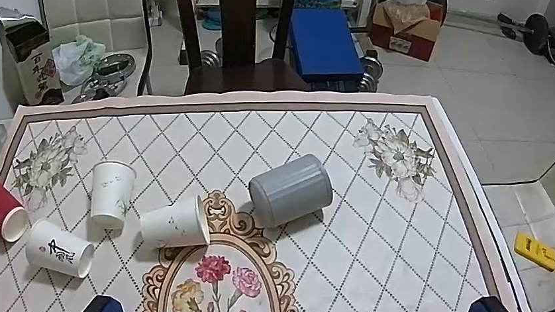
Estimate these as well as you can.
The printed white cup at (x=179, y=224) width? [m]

approximately 0.058 meters

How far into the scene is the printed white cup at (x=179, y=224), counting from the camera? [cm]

approximately 54.1 centimeters

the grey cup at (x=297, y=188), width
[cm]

approximately 7.8 centimeters

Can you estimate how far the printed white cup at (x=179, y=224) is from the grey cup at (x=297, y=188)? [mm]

approximately 173 millimeters

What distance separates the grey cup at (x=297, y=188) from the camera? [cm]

approximately 58.0 centimeters

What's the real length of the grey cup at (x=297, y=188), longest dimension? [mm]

approximately 115 millimeters

